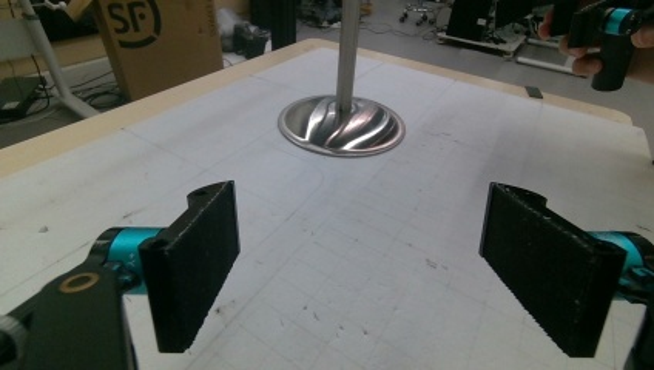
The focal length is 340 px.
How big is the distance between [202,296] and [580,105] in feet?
2.103

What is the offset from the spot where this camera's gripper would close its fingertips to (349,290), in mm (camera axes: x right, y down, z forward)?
(5, 63, 106)

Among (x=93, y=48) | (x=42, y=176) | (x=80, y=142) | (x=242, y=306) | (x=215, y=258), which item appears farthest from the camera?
(x=93, y=48)

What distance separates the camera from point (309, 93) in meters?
0.456

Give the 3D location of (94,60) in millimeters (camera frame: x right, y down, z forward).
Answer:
(-1431, -764, 2056)

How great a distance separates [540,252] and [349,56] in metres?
0.302

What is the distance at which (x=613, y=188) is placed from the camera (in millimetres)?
327

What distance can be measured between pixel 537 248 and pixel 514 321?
0.164 meters

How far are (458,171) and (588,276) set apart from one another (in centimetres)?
28.5

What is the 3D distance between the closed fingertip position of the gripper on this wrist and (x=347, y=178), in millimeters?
201

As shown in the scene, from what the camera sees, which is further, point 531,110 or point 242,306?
point 531,110

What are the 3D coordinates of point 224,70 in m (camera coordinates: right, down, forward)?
(-0.155, -0.175, 0.513)

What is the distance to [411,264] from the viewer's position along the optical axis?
0.238 metres

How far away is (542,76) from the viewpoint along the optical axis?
2467 millimetres

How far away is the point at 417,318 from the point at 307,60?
46.7 cm

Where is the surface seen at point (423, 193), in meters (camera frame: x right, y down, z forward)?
(0.088, 0.009, 0.301)

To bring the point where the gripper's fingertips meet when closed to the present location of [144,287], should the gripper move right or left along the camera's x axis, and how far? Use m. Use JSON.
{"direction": "left", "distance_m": 0.050}

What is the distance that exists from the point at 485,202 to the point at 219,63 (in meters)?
1.766

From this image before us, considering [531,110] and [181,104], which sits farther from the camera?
[531,110]

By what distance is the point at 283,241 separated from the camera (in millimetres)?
248

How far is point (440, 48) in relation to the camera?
2839 mm

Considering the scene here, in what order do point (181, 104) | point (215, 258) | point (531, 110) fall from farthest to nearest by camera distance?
1. point (531, 110)
2. point (181, 104)
3. point (215, 258)

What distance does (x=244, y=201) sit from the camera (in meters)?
0.280

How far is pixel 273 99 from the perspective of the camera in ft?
1.430

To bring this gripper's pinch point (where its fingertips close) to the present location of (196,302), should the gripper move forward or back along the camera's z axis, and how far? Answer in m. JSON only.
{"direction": "back", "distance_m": 0.039}

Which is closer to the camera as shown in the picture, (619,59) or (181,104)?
(619,59)

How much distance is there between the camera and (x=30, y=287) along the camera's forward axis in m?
0.207
